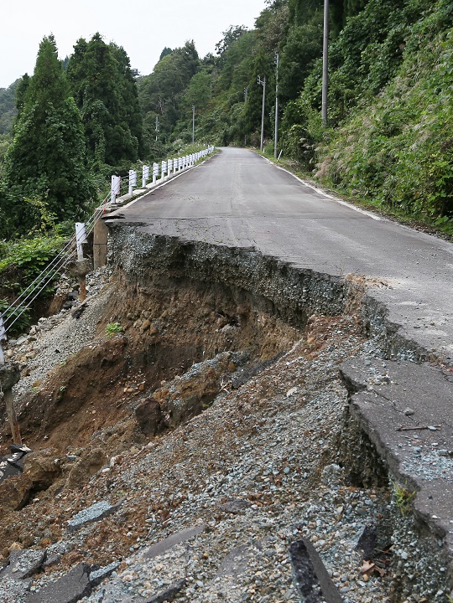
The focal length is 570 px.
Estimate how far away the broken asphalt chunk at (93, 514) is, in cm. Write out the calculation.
Edges: (67, 528), (120, 501)
Real size ~ 42.6 cm
Size in pixels = sqrt((120 - 67)**2 + (528 - 501)**2) = 59 px
Depth = focal length * real size / size in pixels = 570 * 42.6 / 59 = 411.6 cm
